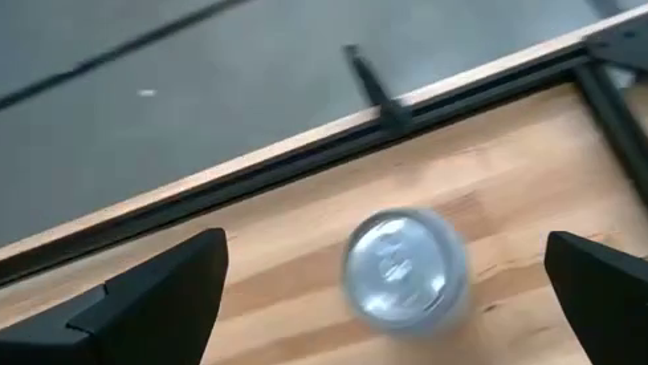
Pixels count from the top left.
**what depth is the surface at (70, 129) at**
1.86 m

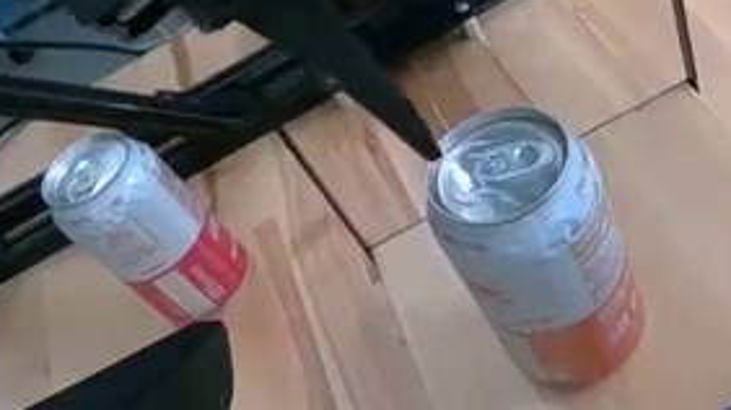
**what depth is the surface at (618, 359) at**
0.36 m

